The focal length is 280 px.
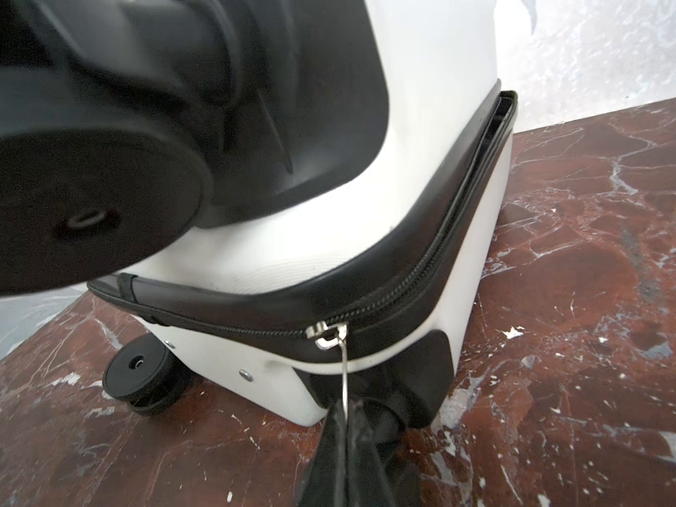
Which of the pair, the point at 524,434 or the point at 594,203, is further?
the point at 594,203

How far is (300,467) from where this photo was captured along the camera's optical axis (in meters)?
0.189

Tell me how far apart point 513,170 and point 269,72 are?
415 mm

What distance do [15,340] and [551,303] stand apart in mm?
803

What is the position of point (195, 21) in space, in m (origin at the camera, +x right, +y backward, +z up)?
(-0.031, -0.064, 0.048)

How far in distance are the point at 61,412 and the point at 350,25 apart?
1.448ft

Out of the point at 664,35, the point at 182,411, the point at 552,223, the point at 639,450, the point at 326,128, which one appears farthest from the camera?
the point at 664,35

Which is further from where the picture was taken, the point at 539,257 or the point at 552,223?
the point at 552,223

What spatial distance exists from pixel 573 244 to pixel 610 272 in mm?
40

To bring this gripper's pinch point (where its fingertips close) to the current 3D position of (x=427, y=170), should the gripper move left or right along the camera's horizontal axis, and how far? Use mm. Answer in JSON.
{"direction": "right", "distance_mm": 34}

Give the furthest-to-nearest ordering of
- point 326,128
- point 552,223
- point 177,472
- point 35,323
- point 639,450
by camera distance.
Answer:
point 35,323 > point 552,223 > point 177,472 > point 639,450 > point 326,128

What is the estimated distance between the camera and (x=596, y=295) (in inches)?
8.46

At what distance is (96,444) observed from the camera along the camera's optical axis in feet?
0.857

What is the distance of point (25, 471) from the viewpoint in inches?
10.41

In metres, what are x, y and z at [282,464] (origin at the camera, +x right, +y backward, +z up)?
(-0.038, -0.195, -0.135)

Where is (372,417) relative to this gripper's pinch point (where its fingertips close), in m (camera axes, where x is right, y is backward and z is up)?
(0.017, -0.045, -0.024)

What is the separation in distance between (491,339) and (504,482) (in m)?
0.088

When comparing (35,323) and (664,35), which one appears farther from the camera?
(35,323)

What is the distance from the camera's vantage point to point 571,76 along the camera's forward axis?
0.454 metres

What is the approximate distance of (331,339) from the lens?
100 millimetres

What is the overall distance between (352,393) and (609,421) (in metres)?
0.147

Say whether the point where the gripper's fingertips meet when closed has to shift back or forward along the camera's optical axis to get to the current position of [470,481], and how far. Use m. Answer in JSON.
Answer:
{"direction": "forward", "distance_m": 0.062}

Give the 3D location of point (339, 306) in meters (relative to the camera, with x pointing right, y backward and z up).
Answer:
(0.001, -0.094, -0.016)

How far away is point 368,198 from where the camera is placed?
0.087m

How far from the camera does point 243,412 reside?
23.7cm

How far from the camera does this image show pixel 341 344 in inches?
3.95

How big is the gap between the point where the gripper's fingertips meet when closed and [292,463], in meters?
0.133
